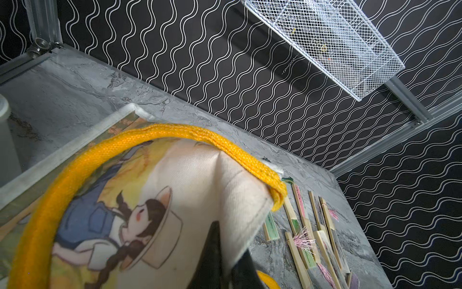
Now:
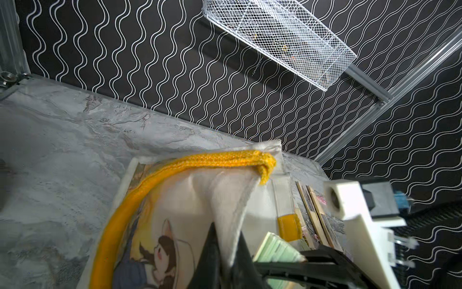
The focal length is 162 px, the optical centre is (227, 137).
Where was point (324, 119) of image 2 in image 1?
[349, 130]
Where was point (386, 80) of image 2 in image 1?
[428, 97]
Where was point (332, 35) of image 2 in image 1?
[377, 40]
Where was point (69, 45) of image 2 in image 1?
[101, 19]
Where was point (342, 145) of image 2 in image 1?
[363, 160]
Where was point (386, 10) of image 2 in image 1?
[446, 19]
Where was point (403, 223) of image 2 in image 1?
moved
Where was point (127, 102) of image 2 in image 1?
[149, 84]
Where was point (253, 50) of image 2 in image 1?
[286, 46]
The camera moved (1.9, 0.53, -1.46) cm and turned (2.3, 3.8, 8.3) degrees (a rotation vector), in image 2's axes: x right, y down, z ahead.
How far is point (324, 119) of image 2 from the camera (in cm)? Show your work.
In image 1: (349, 130)
Lens distortion: small
With the camera's turn undone = (349, 130) rotated by (-2.3, -3.8, -8.3) degrees = (331, 121)
Shift in x = 331 − 324 = 7 px, too small to triangulate
Estimated depth ≈ 69.0 cm
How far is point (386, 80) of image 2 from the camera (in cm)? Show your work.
In image 1: (428, 97)
Lens distortion: small
With the camera's turn undone = (428, 97) rotated by (-2.3, -3.8, -8.3) degrees = (394, 81)
Shift in x = 394 − 386 = 8 px, too small to triangulate
Estimated depth ≈ 60.6 cm
